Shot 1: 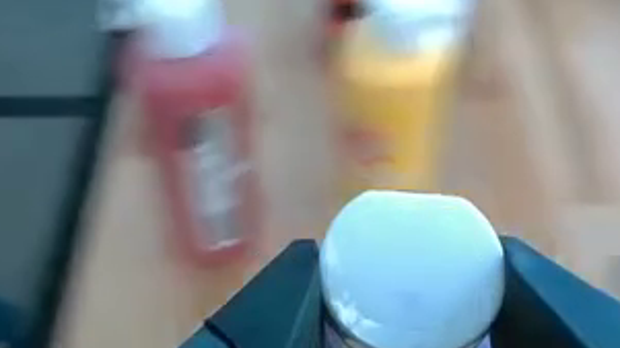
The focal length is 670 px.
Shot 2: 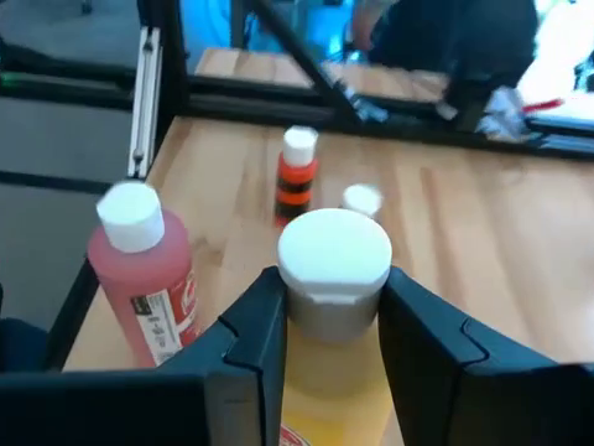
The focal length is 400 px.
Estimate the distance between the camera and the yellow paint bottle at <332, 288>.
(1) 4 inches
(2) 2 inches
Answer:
1
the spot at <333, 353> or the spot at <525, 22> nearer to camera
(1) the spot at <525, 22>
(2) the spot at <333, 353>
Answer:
2
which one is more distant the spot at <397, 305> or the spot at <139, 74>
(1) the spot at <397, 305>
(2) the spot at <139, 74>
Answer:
2
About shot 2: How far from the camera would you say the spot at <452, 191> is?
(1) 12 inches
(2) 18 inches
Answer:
2
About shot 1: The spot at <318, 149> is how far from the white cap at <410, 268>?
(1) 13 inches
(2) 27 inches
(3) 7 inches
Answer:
1
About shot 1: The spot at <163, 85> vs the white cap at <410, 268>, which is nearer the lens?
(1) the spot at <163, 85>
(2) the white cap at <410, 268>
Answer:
2
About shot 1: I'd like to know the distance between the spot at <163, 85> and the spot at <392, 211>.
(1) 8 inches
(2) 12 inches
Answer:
1
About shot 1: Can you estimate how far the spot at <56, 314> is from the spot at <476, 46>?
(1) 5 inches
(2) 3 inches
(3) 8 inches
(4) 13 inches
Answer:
4
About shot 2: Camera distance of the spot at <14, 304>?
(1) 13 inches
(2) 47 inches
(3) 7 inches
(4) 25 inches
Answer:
2
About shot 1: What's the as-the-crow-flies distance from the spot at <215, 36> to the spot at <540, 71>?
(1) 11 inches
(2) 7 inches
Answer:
1
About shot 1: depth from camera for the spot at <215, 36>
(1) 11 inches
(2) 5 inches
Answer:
1
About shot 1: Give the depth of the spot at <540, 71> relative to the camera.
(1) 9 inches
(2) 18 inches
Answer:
2
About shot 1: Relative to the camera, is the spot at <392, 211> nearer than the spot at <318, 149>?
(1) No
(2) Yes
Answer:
2
